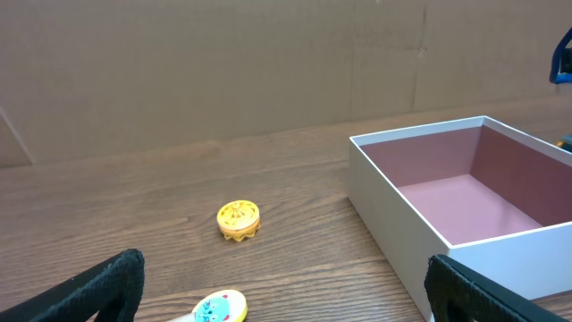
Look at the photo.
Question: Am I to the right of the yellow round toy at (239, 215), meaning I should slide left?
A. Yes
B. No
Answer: A

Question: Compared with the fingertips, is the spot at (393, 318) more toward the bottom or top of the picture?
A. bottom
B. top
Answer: A

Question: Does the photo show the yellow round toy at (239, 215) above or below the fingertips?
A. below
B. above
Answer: B

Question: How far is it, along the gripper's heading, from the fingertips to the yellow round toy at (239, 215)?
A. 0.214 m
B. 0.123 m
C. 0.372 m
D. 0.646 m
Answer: A

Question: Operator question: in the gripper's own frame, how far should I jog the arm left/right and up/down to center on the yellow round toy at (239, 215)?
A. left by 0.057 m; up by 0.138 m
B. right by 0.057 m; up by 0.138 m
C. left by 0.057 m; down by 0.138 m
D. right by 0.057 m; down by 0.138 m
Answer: C

